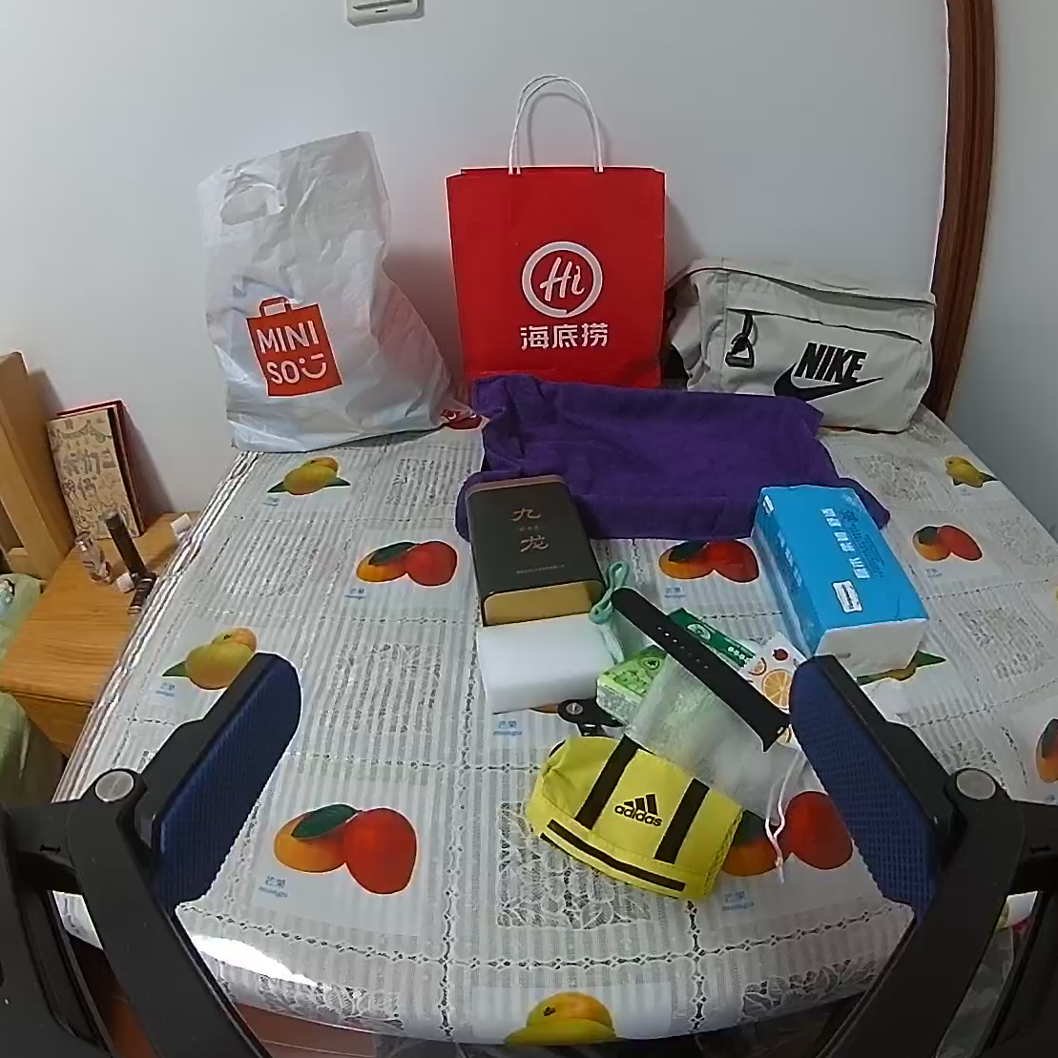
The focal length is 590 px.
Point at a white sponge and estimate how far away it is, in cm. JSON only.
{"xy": [532, 665], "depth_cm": 34.8}
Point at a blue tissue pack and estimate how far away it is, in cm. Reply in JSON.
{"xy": [838, 579], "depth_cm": 36.0}
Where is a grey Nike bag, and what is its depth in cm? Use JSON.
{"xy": [809, 355], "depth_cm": 60.9}
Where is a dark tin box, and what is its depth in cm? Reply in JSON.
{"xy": [529, 559], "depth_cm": 37.9}
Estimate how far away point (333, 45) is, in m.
0.512
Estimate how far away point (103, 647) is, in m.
0.580
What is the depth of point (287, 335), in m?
0.510
